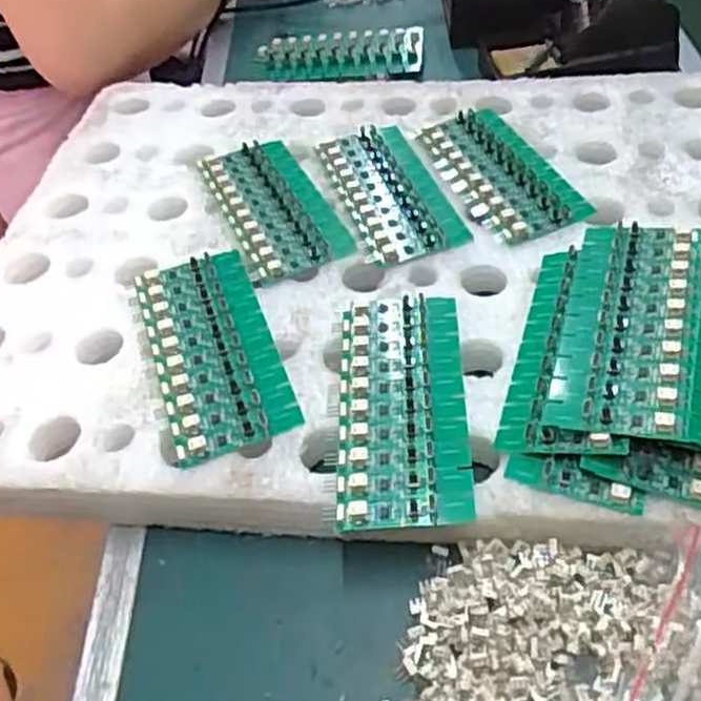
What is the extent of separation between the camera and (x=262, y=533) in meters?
0.40

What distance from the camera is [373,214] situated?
0.50 metres

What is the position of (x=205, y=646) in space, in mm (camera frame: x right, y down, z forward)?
(-63, 130, 364)

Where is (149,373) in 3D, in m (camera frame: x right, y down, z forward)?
(-0.105, 0.012, 0.430)

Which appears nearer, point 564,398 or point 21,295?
point 564,398

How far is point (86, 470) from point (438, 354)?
183 millimetres

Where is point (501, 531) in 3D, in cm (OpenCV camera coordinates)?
(7.0, 8.3, 36.6)

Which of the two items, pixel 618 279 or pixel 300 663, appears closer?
pixel 300 663

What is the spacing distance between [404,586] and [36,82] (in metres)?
0.71

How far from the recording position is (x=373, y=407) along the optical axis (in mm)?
394

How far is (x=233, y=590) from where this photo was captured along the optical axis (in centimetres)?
38.3

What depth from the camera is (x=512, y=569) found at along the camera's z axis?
14.11 inches

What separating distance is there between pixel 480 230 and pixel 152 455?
0.744 feet

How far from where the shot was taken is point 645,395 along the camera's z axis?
1.148 ft

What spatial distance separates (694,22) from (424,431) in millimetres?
622

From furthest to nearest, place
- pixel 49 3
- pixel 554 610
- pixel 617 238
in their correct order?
1. pixel 49 3
2. pixel 617 238
3. pixel 554 610

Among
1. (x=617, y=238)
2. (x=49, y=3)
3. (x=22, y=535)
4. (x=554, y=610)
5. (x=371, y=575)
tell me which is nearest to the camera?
(x=554, y=610)

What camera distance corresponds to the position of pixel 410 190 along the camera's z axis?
19.88 inches

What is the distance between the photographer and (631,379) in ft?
1.18

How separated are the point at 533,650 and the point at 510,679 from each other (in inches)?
0.64

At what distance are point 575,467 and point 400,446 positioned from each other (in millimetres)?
81

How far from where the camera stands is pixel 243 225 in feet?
1.64

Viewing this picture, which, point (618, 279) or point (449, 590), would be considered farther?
point (618, 279)
